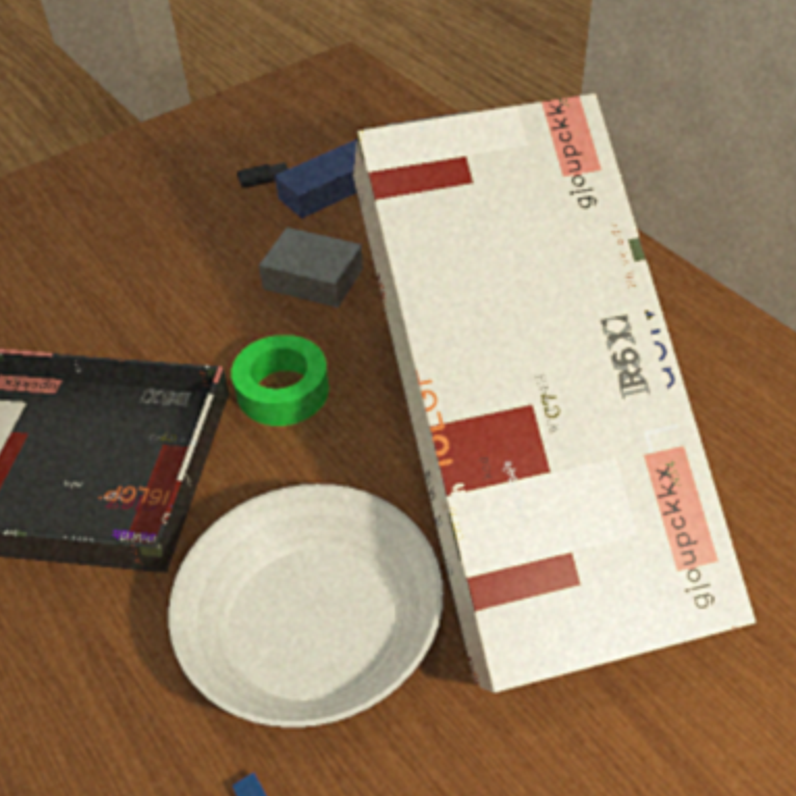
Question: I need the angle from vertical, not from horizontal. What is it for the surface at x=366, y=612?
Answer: approximately 90 degrees

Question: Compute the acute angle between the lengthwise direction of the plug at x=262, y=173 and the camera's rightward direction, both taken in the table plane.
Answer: approximately 20 degrees

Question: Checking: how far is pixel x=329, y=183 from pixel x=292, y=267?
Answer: approximately 3.6 inches

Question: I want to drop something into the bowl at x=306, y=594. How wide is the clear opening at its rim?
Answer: approximately 4.5 inches

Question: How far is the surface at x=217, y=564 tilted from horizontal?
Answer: approximately 50 degrees

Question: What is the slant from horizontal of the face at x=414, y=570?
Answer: approximately 50 degrees

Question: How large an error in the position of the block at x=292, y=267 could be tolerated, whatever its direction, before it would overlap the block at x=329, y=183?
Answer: approximately 1.4 inches

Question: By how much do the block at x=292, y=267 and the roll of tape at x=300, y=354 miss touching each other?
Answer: approximately 1.9 inches

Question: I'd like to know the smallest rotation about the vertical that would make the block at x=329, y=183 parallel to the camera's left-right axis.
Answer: approximately 37 degrees

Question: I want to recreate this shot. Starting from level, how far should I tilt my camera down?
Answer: approximately 48 degrees

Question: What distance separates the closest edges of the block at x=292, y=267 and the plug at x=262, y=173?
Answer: approximately 3.1 inches

